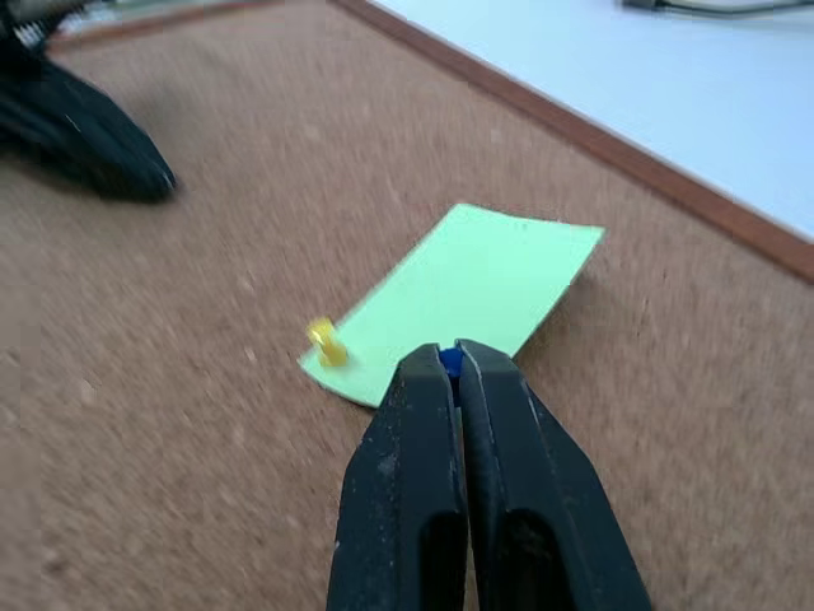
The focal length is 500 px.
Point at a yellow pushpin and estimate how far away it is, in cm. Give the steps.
Location: (327, 345)
Edge pixels: (315, 319), (337, 365)
Apparent size = sqrt((337 - 315)**2 + (365 - 319)**2) = 51 px
Actual size ~ 1.3 cm
Depth = focal length * actual size / apparent size = 500 * 1.3 / 51 = 12.7 cm
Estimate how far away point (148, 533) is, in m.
0.102
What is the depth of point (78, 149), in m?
0.166
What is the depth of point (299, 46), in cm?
25.4
